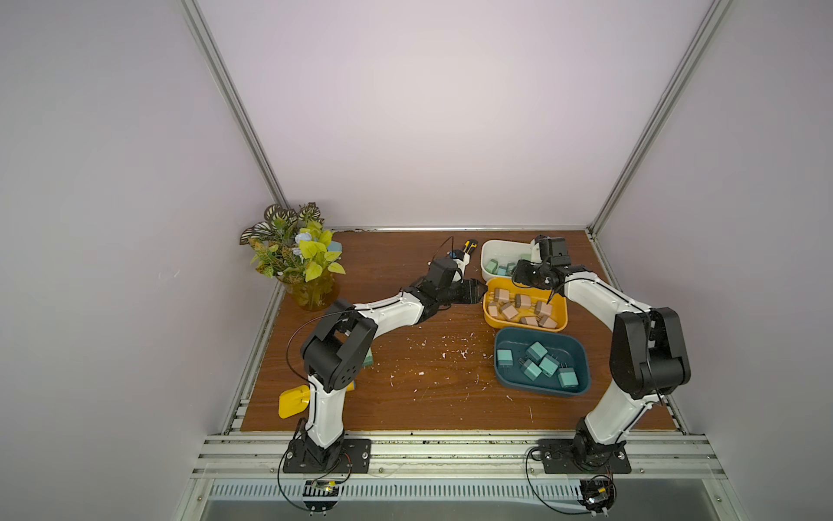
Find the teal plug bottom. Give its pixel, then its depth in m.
(532, 370), 0.837 m
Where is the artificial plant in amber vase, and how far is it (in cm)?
(300, 254), 82.1 cm
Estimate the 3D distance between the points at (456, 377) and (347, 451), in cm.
32.6
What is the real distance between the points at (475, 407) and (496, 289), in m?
0.367
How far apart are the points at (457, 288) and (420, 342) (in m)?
0.231
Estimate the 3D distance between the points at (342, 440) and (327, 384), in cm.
25.7
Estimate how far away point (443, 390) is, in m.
0.852
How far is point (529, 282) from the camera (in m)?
0.873
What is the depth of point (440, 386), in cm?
85.5
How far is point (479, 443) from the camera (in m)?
0.778
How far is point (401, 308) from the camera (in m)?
0.633
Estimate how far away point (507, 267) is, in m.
1.077
